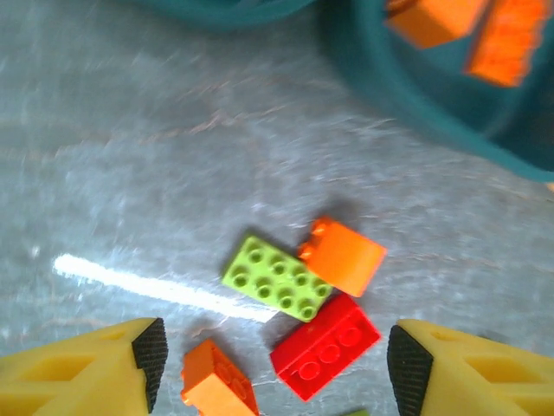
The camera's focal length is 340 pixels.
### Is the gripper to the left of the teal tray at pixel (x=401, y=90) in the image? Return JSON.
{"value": true}

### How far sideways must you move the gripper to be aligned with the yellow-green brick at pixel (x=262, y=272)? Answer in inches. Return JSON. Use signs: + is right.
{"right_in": -0.3}

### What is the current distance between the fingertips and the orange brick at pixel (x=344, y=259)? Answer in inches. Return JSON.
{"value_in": 4.1}

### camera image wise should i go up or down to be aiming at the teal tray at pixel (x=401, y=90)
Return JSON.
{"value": "up"}

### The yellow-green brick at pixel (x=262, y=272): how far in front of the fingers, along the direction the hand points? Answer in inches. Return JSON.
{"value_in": 3.6}

